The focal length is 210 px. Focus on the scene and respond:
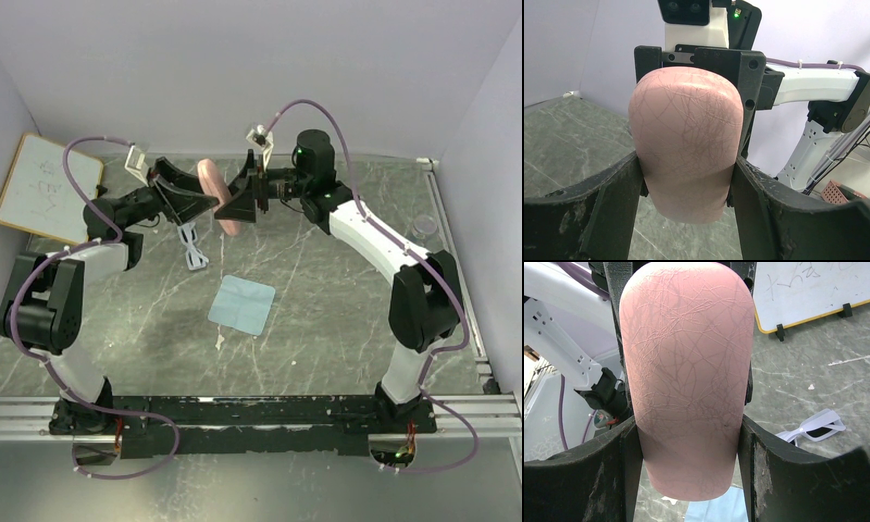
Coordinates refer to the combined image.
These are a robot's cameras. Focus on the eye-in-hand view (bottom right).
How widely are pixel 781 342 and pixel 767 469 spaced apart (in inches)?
19.86

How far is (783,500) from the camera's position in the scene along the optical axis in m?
0.067

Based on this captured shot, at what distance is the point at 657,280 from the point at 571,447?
65.7 centimetres

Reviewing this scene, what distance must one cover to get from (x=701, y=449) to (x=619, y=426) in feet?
0.152

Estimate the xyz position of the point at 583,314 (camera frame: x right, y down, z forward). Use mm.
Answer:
(-157, -102, 281)

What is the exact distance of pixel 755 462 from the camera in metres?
0.097

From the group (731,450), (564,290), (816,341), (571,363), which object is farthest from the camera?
(816,341)

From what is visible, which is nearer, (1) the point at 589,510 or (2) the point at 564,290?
(1) the point at 589,510

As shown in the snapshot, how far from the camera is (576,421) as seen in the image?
655 millimetres

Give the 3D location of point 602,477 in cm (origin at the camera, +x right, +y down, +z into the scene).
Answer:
(-3.8, 3.4, 8.1)

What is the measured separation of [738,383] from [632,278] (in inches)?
2.60

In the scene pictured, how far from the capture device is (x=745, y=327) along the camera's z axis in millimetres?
93

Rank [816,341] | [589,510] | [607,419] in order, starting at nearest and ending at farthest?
[589,510], [816,341], [607,419]

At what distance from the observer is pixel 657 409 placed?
0.106 metres

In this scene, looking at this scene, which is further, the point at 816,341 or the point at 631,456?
the point at 816,341

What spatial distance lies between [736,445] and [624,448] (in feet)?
0.206

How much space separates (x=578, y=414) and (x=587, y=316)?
1.602 ft

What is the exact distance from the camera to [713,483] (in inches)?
5.03

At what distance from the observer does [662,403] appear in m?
0.104

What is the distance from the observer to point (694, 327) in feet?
0.287

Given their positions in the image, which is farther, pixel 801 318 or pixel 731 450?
pixel 801 318

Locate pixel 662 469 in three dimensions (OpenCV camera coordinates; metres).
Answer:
(-0.022, 0.046, 0.124)

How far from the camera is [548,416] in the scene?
0.737 m
